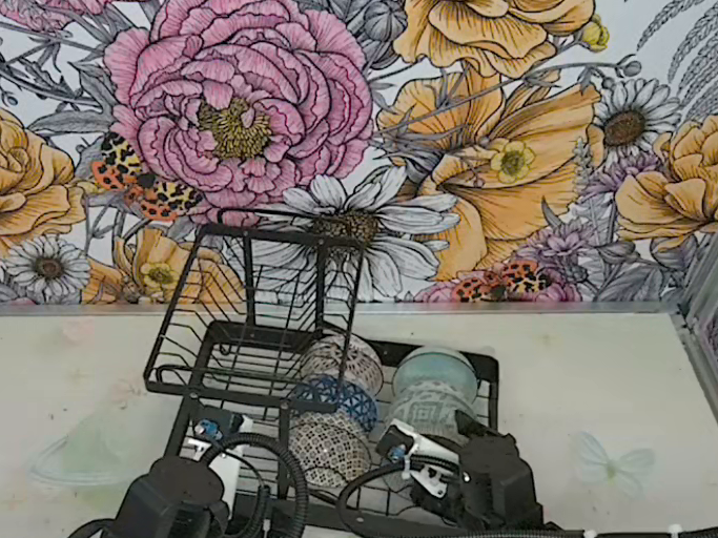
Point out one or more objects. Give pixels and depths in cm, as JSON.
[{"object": "blue triangle pattern bowl", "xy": [354, 404], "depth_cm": 107.1}, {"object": "white lattice pattern bowl", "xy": [351, 360], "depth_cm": 111.8}, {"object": "mint green bowl", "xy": [434, 367], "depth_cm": 107.0}]
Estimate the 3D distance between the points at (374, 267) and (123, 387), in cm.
42.0
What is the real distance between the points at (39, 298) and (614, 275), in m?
0.91
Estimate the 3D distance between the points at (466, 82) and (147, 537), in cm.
72.9
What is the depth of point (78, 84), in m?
1.00
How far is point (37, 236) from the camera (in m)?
1.18
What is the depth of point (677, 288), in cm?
127.1
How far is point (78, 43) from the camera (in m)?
0.95
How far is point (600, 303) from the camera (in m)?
1.29
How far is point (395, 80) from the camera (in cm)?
99.4
